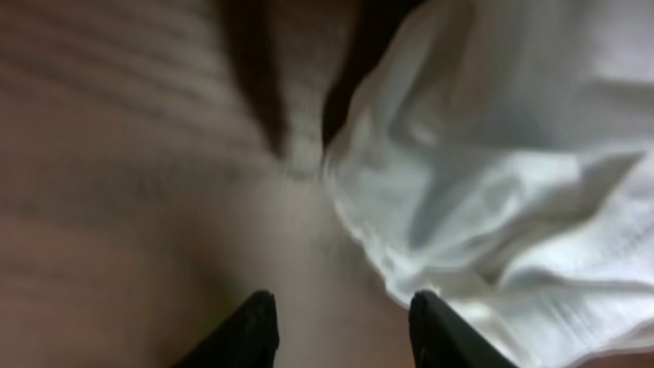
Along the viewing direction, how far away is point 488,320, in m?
Its depth is about 0.125 meters.
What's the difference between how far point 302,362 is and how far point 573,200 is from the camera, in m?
Depth difference is 0.075 meters.
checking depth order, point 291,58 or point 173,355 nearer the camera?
point 291,58
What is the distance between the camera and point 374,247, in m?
0.126 meters from the camera.
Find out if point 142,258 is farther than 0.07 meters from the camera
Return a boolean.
True
